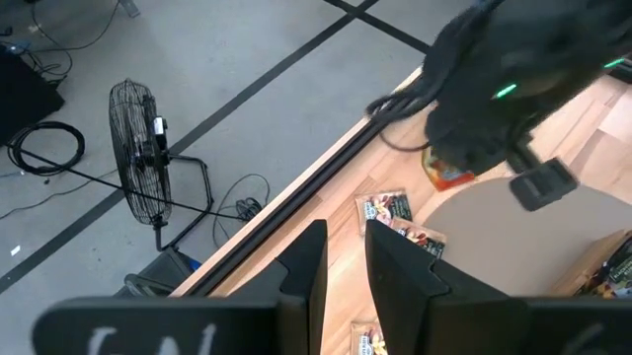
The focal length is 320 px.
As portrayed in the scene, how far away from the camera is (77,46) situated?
208.4cm

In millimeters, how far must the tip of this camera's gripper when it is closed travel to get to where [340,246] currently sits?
347

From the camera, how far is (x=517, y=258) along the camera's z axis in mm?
415

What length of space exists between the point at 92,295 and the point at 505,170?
1559 millimetres

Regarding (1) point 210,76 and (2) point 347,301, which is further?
(1) point 210,76

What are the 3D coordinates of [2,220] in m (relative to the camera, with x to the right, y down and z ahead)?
(-1.518, 0.193, 1.521)

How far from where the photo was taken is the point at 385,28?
191.1cm

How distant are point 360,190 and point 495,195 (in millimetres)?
193

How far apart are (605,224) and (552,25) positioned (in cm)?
38.4

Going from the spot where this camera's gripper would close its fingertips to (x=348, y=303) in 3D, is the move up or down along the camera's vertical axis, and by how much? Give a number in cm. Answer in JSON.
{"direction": "down", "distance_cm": 14.0}

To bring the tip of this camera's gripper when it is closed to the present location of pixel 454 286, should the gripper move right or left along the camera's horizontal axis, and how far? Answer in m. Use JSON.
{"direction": "right", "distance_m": 0.017}

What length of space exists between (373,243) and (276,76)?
5.993 ft

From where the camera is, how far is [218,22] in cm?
208.5

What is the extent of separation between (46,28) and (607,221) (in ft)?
10.16

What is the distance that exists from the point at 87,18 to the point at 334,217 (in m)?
2.69

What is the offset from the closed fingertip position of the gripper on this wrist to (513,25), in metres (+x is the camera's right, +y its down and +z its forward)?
(0.099, -0.106, 0.067)

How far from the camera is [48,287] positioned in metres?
1.35

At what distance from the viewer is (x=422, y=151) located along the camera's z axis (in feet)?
1.65

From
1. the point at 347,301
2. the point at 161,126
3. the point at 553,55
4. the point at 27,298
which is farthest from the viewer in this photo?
the point at 27,298

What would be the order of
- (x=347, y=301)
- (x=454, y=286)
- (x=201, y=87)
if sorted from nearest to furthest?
(x=454, y=286) < (x=347, y=301) < (x=201, y=87)

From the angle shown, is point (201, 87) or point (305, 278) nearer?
point (305, 278)

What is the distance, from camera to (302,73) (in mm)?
1789

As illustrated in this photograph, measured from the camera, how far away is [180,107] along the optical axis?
1.75 m

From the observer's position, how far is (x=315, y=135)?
5.184ft

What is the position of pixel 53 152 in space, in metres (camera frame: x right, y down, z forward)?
(-1.396, -0.148, 1.666)

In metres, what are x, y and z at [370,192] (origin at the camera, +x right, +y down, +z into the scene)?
(0.079, 0.019, 0.482)

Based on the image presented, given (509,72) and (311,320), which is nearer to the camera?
(311,320)
